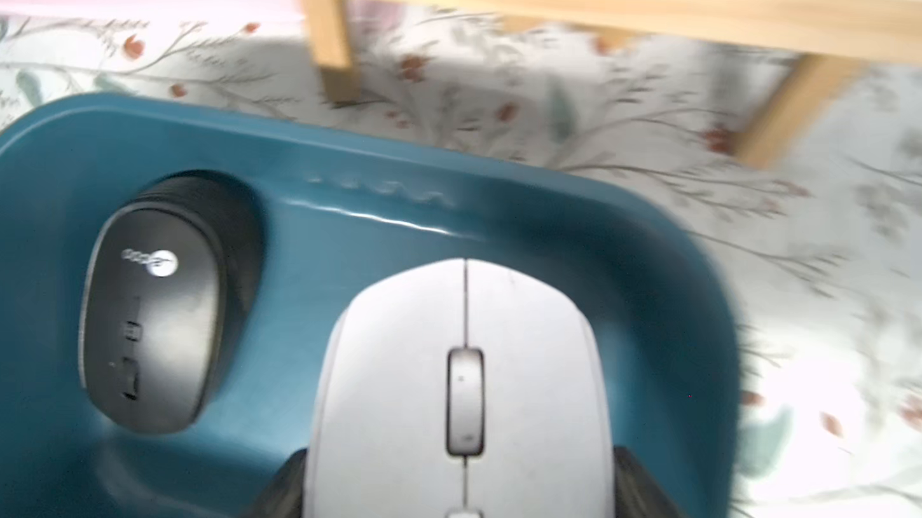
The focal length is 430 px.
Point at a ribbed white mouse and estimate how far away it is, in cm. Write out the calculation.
Location: (460, 511)
Edges: (311, 437), (610, 437)
Span in pixels = 610 − 311 = 299 px
True span ≈ 5.4 cm
Depth = focal length × true span ÷ span in pixels = 430 × 5.4 ÷ 299 = 7.8 cm
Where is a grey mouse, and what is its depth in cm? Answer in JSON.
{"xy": [175, 264], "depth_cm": 16.2}
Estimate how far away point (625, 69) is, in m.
0.192
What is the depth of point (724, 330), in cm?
12.0
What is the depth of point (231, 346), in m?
0.174
